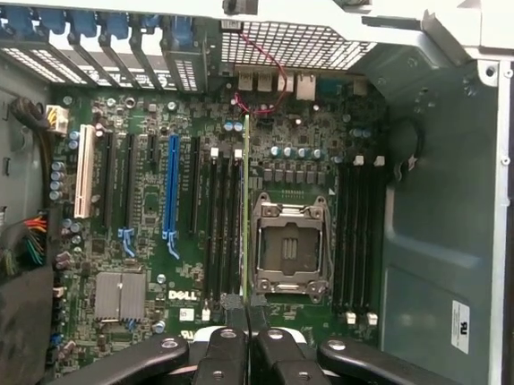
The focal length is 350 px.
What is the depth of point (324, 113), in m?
0.35
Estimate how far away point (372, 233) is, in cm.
34.2
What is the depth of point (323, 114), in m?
0.35
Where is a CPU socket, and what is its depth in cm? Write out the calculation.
Location: (287, 232)
Edge pixels: (287, 293), (292, 205)
Size in pixels = sqrt((292 - 287)**2 + (293 - 205)**2) = 88 px
Actual size ~ 8.4 cm
Distance from the camera = focal length * actual size / size in pixels = 350 * 8.4 / 88 = 33.4 cm
